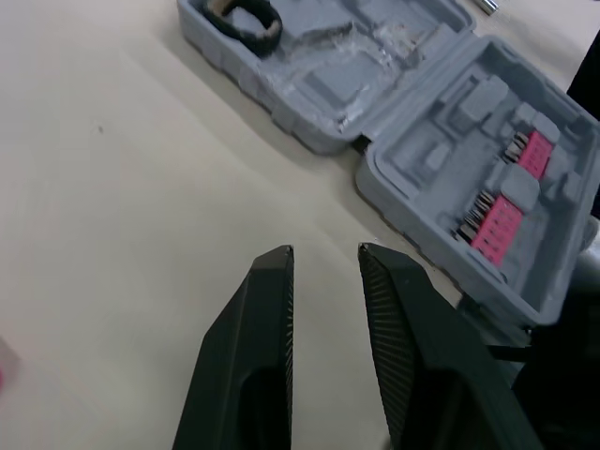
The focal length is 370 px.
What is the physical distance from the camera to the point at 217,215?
16.2 centimetres

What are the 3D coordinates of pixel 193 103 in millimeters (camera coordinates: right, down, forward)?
(-53, -61, 184)

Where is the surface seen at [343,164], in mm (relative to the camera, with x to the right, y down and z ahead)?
(24, -33, 196)

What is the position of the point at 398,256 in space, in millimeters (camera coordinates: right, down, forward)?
(22, 7, 83)

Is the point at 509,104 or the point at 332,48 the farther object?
the point at 509,104

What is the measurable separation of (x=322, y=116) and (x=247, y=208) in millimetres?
69

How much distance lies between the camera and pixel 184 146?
17.1 centimetres

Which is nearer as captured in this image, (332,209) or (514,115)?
(332,209)

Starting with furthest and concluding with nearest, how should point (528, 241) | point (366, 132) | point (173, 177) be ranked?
point (528, 241), point (366, 132), point (173, 177)

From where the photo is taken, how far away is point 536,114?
24.8cm

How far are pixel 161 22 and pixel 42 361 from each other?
0.576ft

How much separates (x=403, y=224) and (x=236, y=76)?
0.112m

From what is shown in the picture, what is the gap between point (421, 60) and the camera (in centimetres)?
23.7

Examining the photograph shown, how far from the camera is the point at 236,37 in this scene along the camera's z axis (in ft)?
0.608

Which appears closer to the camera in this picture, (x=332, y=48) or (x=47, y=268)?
(x=47, y=268)

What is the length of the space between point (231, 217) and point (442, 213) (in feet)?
0.368

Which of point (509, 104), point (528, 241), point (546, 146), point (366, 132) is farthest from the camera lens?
point (509, 104)

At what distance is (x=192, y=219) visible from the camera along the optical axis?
0.157 metres

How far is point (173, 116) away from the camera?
0.177 metres

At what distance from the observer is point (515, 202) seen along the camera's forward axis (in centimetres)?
19.9

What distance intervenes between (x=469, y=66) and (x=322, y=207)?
0.534 feet

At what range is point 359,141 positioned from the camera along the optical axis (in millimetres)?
194

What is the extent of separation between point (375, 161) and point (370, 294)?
100 millimetres
